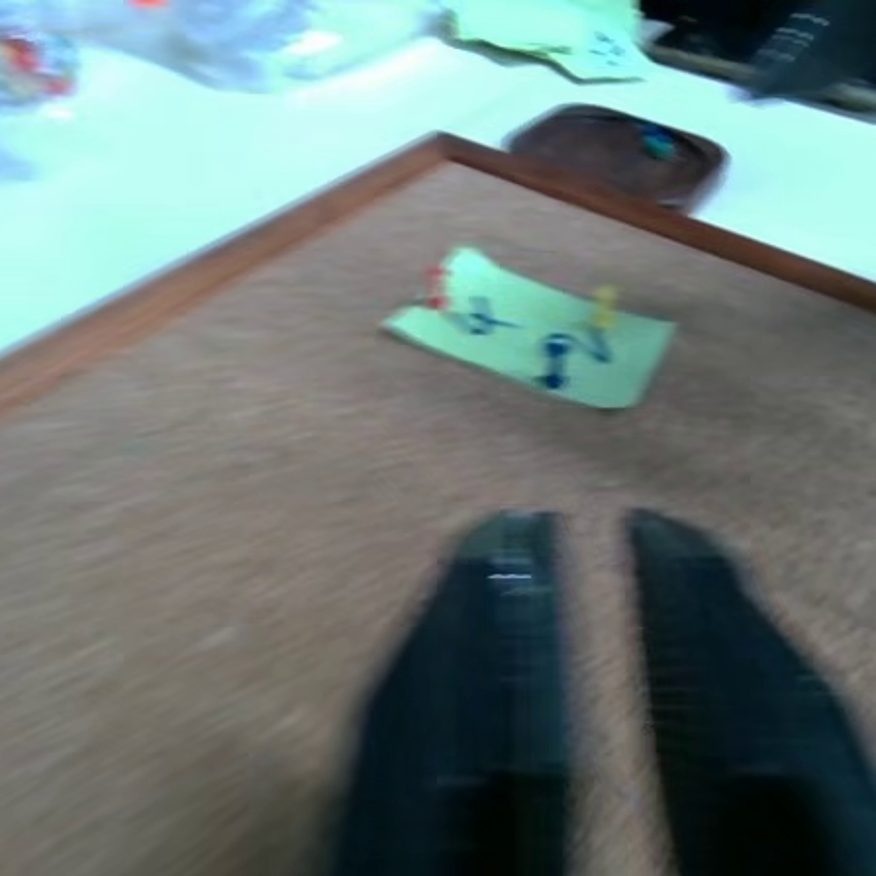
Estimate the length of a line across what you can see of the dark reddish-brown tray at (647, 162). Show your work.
Actual span ≈ 9.4 cm
Edges: (526, 125), (715, 183)
Apparent span = √((715 - 526)² + (183 - 125)²) = 198 px
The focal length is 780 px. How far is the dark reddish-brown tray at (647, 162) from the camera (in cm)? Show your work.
Depth = focal length × actual span / apparent span = 780 × 9.4 / 198 = 37.0 cm
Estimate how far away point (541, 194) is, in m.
0.32
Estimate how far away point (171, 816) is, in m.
0.13
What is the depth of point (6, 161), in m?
0.31
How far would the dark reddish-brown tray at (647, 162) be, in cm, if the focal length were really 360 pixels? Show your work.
Depth = focal length × actual span / apparent span = 360 × 9.4 / 198 = 17.1 cm
